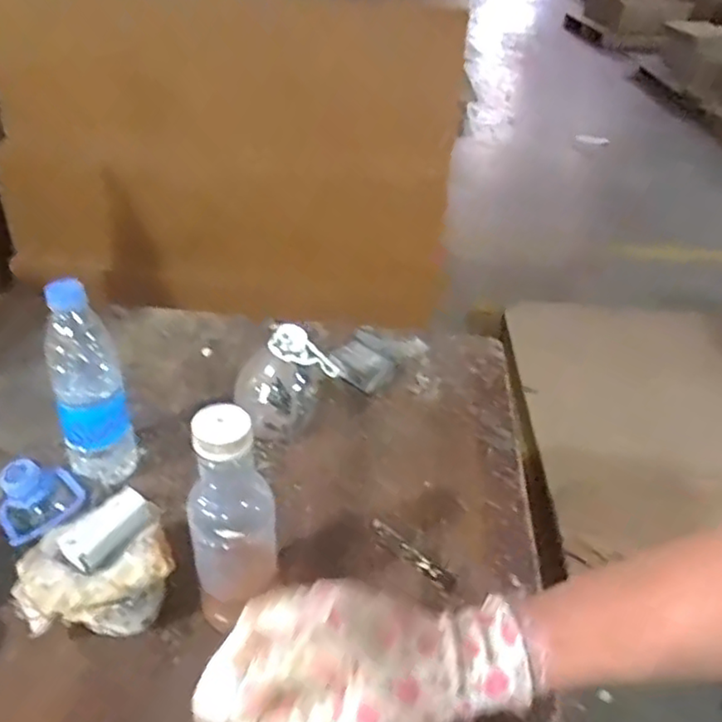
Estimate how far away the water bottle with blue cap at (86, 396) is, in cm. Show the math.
Endpoints: (64, 278), (110, 488)
Real size: about 20.6 cm
Apparent size = sqrt((110 - 64)^2 + (488 - 278)^2) = 215 px
Focal length: about 660 px
Depth = focal length * real size / apparent size = 660 * 20.6 / 215 = 63.2 cm
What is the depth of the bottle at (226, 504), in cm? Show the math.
Endpoints: (212, 403), (231, 628)
Real size: about 17.5 cm
Apparent size = sqrt((231 - 212)^2 + (628 - 403)^2) = 226 px
Depth = focal length * real size / apparent size = 660 * 17.5 / 226 = 51.1 cm
